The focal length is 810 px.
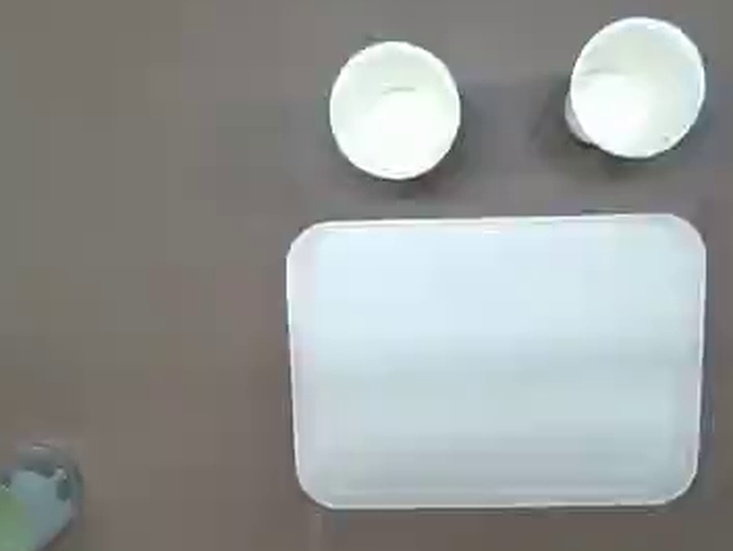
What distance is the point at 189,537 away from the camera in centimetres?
63.6

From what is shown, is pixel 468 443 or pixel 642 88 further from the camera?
pixel 468 443

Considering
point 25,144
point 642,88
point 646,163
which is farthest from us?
point 25,144

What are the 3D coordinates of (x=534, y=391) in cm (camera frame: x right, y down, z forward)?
(12.7, 8.8, 59.9)

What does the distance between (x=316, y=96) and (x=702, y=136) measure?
0.915 feet

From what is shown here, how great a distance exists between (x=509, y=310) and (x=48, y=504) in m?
0.381

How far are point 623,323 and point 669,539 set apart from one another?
17.6cm

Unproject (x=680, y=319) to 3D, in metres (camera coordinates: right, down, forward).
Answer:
(0.231, 0.032, 0.585)

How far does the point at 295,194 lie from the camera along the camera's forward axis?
605mm

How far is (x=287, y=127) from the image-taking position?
60.1cm

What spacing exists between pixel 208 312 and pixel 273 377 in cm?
7.0

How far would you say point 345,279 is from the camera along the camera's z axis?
60.5 centimetres

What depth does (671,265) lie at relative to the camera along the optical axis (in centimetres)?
58.2

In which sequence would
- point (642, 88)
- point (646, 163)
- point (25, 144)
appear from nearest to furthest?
point (642, 88) → point (646, 163) → point (25, 144)

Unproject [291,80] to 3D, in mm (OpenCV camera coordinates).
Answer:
(-54, -141, 598)

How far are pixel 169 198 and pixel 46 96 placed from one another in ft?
0.386

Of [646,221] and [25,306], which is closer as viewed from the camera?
[646,221]

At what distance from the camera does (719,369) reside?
58.7 cm

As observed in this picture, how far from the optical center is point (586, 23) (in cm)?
57.6

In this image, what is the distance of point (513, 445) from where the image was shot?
60.4cm

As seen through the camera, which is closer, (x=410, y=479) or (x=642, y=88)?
(x=642, y=88)

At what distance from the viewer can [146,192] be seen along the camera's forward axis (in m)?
0.615

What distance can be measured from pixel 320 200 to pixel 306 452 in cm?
19.3
